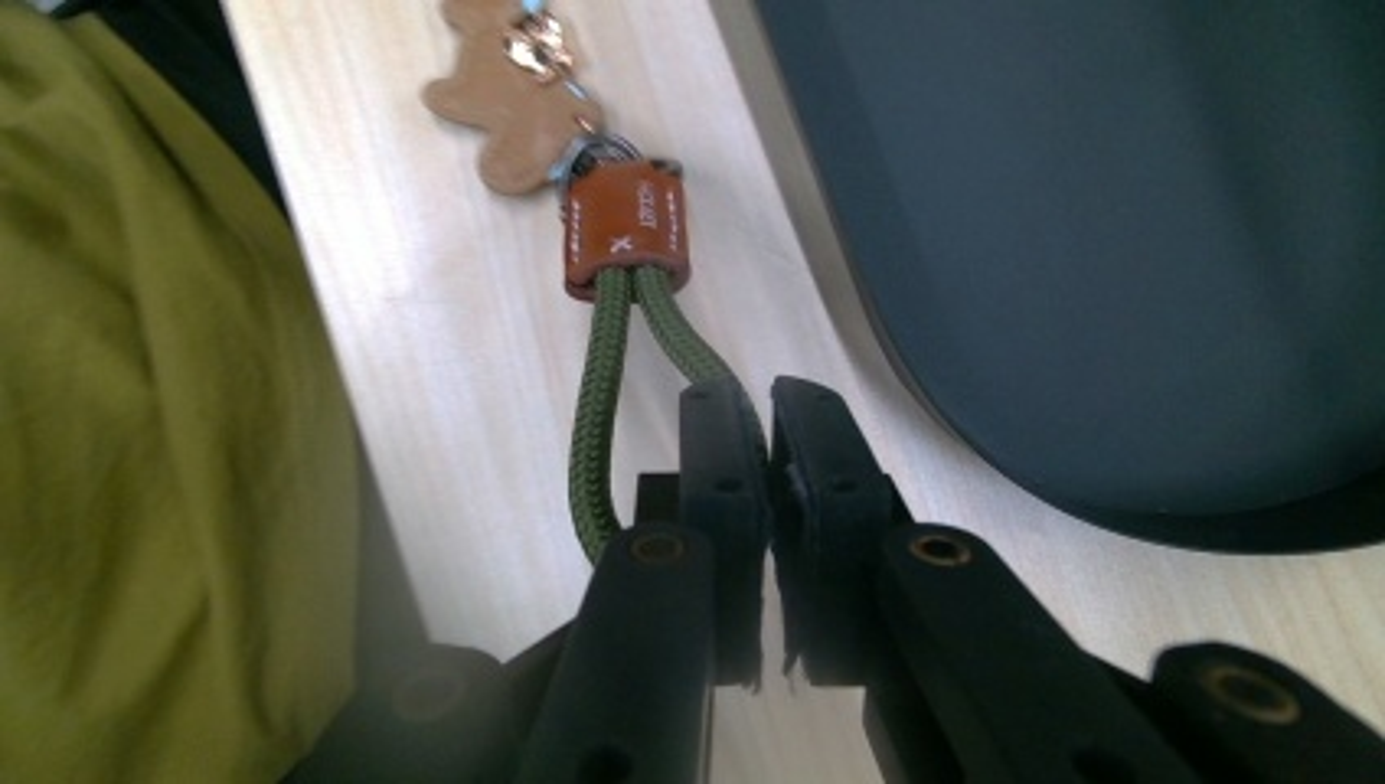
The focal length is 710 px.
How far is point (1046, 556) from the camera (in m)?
0.175
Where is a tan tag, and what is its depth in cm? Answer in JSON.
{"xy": [622, 210], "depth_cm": 14.8}
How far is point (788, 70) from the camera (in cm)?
17.1
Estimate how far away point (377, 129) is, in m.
0.194
